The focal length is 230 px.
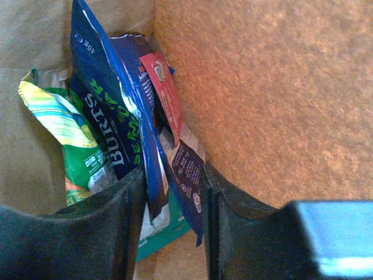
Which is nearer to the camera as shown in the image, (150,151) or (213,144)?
(150,151)

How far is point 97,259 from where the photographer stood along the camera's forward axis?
61 millimetres

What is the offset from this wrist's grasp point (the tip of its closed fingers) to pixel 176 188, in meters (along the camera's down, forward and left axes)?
(0.028, 0.069, 0.001)

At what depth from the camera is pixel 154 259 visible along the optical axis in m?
0.265

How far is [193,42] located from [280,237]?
193 mm

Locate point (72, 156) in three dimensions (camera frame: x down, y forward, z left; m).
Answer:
(0.009, 0.147, 0.074)

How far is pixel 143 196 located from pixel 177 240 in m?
0.174

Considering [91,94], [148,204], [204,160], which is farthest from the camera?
[204,160]

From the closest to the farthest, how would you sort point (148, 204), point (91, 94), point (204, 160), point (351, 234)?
point (351, 234)
point (148, 204)
point (91, 94)
point (204, 160)

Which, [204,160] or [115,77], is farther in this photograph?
[204,160]

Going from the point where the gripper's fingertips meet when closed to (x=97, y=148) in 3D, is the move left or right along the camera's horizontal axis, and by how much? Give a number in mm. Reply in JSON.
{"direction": "left", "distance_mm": 59}

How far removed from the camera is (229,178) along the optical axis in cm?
26.3

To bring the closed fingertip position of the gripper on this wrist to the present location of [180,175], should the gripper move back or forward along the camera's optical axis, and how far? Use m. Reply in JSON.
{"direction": "forward", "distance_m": 0.080}

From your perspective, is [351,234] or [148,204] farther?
[148,204]

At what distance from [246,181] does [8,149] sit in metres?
0.204

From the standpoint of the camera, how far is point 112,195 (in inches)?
3.52

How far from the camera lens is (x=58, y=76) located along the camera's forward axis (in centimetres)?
21.6

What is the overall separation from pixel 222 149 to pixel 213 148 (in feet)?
0.076

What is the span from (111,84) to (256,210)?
0.127 meters

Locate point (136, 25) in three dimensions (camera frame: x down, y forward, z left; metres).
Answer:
(-0.121, 0.236, 0.052)

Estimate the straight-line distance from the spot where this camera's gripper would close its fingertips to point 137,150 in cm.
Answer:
4.9

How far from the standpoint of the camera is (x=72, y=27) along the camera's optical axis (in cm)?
15.2

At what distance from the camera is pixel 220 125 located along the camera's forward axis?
9.04 inches

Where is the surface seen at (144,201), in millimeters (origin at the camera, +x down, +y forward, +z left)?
(34, 131, 24)

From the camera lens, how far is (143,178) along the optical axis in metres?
0.126

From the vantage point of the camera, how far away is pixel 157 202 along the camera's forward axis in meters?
0.151

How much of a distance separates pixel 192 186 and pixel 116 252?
0.171 m
